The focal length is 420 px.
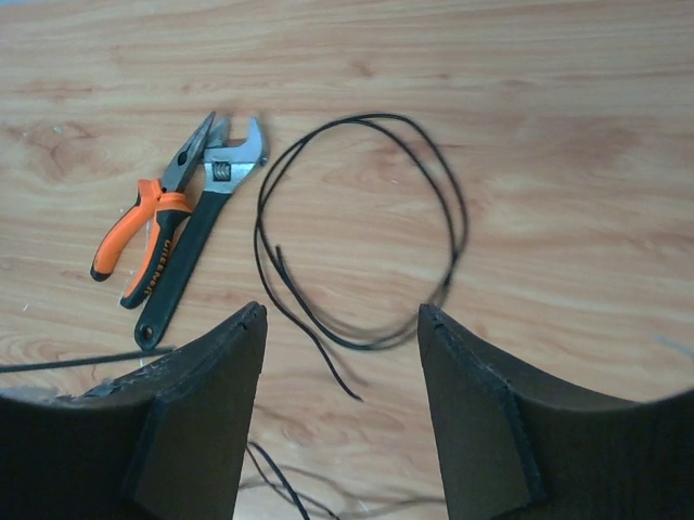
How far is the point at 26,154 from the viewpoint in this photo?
0.387 m

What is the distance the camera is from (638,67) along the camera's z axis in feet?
0.812

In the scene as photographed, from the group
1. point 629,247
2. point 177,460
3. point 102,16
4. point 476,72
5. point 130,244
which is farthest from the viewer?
point 102,16

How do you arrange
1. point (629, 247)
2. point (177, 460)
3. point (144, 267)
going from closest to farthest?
1. point (177, 460)
2. point (629, 247)
3. point (144, 267)

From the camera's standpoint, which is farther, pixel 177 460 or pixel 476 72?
pixel 476 72

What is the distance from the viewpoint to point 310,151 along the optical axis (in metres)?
0.303

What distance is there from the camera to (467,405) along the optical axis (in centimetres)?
9.0

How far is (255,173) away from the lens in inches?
12.30

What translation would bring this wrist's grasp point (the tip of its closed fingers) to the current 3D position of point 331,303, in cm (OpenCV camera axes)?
(-0.2, 1.2, 13.5)

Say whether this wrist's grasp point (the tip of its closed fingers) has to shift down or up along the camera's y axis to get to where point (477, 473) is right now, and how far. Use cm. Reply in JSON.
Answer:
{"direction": "down", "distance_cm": 2.4}

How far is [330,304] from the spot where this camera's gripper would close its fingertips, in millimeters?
136

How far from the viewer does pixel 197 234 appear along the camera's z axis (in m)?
0.312

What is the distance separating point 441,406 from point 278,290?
0.648 ft

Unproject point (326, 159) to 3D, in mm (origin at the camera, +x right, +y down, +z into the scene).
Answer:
(-12, -69, 298)

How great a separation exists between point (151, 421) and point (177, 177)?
0.277 metres

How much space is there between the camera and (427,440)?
0.256 m

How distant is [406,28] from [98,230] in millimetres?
291

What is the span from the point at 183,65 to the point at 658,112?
34.0cm

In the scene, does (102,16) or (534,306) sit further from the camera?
(102,16)

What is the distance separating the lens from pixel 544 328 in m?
0.245

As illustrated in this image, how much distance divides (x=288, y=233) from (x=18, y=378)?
0.273 m

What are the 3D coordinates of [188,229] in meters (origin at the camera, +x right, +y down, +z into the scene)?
(-0.116, -0.021, 0.313)

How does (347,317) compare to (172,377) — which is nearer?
(172,377)

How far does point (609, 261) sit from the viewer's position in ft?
0.785

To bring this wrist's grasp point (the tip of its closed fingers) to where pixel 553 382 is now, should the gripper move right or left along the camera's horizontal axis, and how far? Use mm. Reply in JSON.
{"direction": "right", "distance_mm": 46}

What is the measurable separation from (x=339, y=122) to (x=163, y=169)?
0.494 ft

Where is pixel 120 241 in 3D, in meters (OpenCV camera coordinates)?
(-0.175, -0.013, 0.329)
